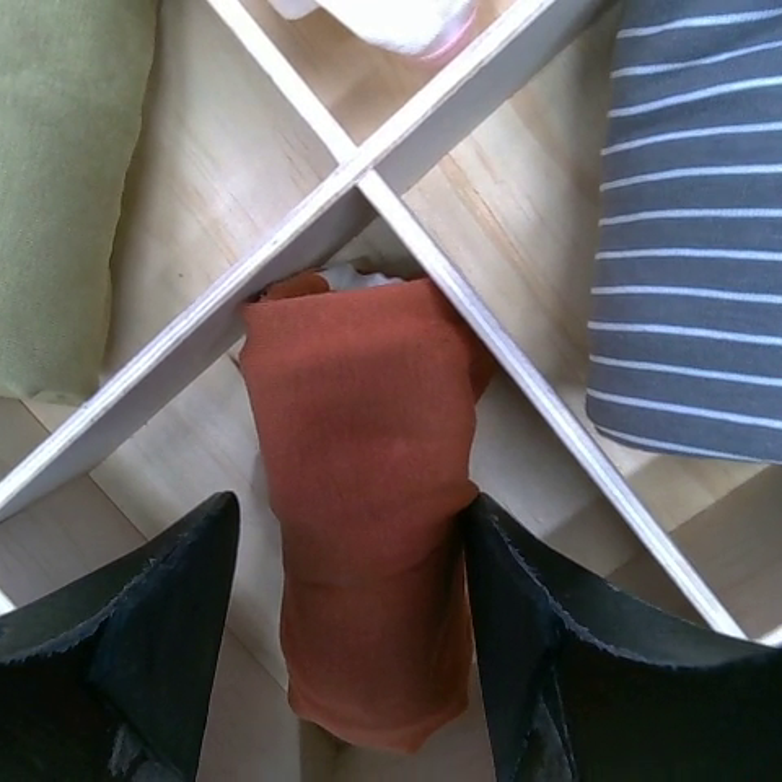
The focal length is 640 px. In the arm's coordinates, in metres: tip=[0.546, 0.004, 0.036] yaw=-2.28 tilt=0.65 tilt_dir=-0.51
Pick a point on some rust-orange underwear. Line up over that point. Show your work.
Rust-orange underwear: at (362, 489)
Going straight down, the gripper lands at: (353, 501)
Gap right in the image ≈ 0.007 m
Gap up in the image ≈ 0.012 m
Image right, in the arm's axes = (cos(yaw), sin(yaw)) = (cos(-2.28), sin(-2.28)) = (-0.651, -0.759)
Image up, in the arm's axes = (-sin(yaw), cos(yaw)) = (0.759, -0.651)
Move = gap right × image right + gap up × image up = 0.007 × (-0.651, -0.759) + 0.012 × (0.759, -0.651) = (0.005, -0.013) m
Goal = tip + move = (0.546, 0.004) + (0.005, -0.013) = (0.551, -0.009) m
Length of the move = √(0.005² + (-0.013)²) = 0.014 m
Already lined up (within 0.02 m)? 0.014 < 0.02, so yes
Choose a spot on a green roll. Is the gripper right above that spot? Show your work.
Green roll: at (4, 180)
Going straight down, the gripper lands at: (353, 501)
Gap right in the image ≈ -0.057 m
Gap up in the image ≈ 0.068 m
Image right, in the arm's axes = (cos(yaw), sin(yaw)) = (cos(-2.28), sin(-2.28)) = (-0.651, -0.759)
Image up, in the arm's axes = (-sin(yaw), cos(yaw)) = (0.759, -0.651)
Move = gap right × image right + gap up × image up = -0.057 × (-0.651, -0.759) + 0.068 × (0.759, -0.651) = (0.089, -0.001) m
Goal = tip + move = (0.546, 0.004) + (0.089, -0.001) = (0.635, 0.003) m
Length of the move = √(0.089² + (-0.001)²) = 0.089 m
Lined up (within 0.02 m)? 0.089 ≥ 0.02, so no
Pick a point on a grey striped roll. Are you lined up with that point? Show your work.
Grey striped roll: at (751, 245)
Going straight down, the gripper lands at: (353, 501)
Gap right in the image ≈ 0.069 m
Gap up in the image ≈ 0.058 m
Image right, in the arm's axes = (cos(yaw), sin(yaw)) = (cos(-2.28), sin(-2.28)) = (-0.651, -0.759)
Image up, in the arm's axes = (-sin(yaw), cos(yaw)) = (0.759, -0.651)
Move = gap right × image right + gap up × image up = 0.069 × (-0.651, -0.759) + 0.058 × (0.759, -0.651) = (-0.001, -0.090) m
Goal = tip + move = (0.546, 0.004) + (-0.001, -0.090) = (0.545, -0.086) m
Length of the move = √((-0.001)² + (-0.090)²) = 0.090 m
Lined up (within 0.02 m)? 0.090 ≥ 0.02, so no
